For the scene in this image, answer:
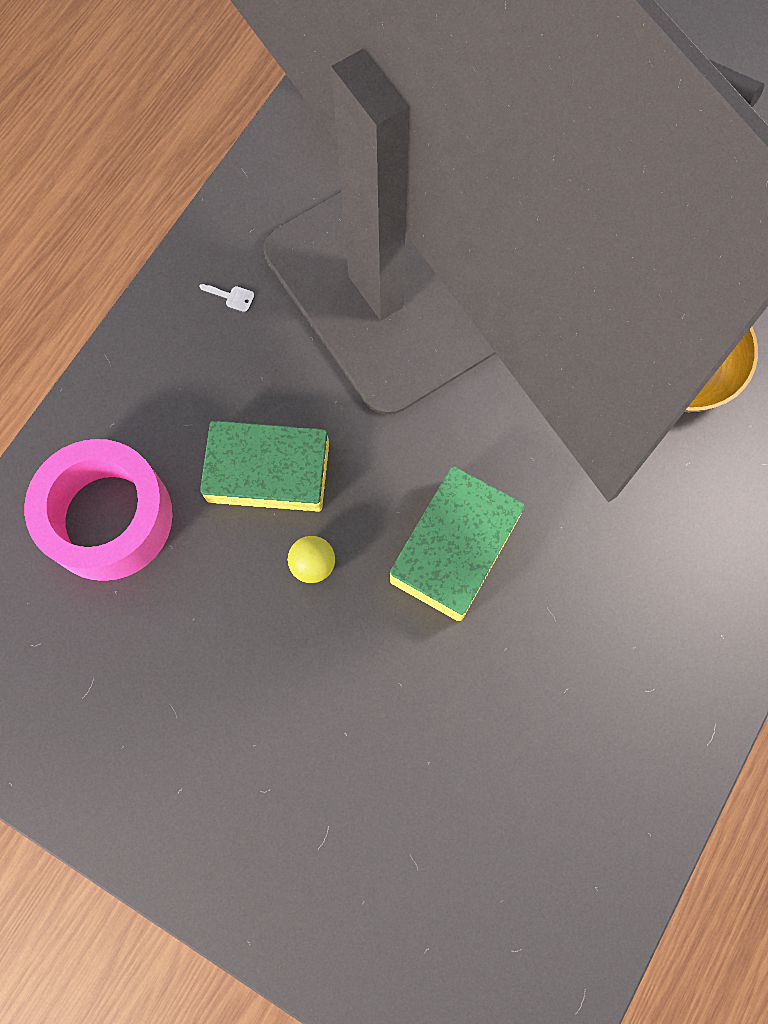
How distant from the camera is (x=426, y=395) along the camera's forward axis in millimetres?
857

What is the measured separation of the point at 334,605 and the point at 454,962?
29.5cm

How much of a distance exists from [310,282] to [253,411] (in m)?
0.14

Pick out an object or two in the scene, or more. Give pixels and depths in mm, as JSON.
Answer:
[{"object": "sponge", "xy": [456, 543], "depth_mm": 783}, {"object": "key", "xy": [233, 297], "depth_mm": 887}]

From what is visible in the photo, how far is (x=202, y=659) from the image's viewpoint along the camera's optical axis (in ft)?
2.62

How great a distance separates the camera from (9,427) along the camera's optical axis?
6.021 feet

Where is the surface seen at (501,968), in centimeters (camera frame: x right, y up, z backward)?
(9.1, -35.2, -73.0)

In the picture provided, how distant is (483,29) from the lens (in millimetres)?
484

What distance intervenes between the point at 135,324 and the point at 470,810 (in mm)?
527

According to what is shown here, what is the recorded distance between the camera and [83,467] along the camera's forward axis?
0.81 metres

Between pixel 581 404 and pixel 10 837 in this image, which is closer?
pixel 581 404

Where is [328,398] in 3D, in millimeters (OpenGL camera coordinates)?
(-50, 103, -861)

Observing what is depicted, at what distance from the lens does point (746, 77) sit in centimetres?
86.7

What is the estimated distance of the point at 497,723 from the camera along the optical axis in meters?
0.78

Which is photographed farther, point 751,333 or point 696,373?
point 751,333

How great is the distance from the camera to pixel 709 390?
2.794 feet

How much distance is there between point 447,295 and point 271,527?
0.887 feet

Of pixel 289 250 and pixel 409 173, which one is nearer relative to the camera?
pixel 409 173
